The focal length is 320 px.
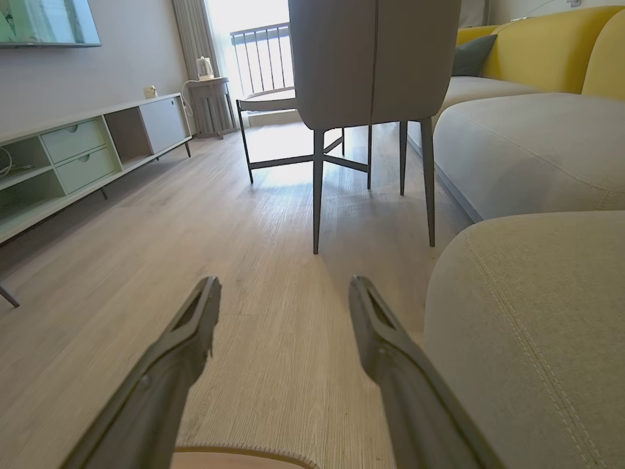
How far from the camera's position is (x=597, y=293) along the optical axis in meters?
0.324

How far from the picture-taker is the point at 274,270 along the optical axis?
3.531 ft

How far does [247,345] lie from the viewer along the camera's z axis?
2.591 ft

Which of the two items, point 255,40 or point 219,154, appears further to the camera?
point 255,40

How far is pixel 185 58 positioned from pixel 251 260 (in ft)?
11.629

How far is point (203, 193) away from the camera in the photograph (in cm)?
190.7

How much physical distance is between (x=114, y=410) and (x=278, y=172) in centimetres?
207.3

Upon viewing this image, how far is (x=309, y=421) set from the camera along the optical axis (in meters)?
0.609

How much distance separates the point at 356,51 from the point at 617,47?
1.246 meters

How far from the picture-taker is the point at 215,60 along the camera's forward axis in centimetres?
365.8

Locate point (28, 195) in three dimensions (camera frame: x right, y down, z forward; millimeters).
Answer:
(-1483, -207, 1530)

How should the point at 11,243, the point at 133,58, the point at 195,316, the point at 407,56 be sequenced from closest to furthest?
the point at 195,316 < the point at 407,56 < the point at 11,243 < the point at 133,58

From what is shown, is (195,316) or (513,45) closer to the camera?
(195,316)

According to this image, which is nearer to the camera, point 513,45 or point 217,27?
point 513,45

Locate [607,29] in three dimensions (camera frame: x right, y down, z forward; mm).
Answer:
(1226, -855, 1392)

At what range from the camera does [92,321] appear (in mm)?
932

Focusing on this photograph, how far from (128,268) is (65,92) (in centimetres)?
166.8

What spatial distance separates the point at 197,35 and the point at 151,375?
14.307ft

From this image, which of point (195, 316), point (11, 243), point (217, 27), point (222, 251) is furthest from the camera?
point (217, 27)

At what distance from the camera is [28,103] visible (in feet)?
5.661

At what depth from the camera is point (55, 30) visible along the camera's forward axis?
6.289 feet

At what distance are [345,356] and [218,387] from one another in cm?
29.0

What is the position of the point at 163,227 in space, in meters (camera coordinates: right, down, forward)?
(-0.722, -0.032, 1.500)
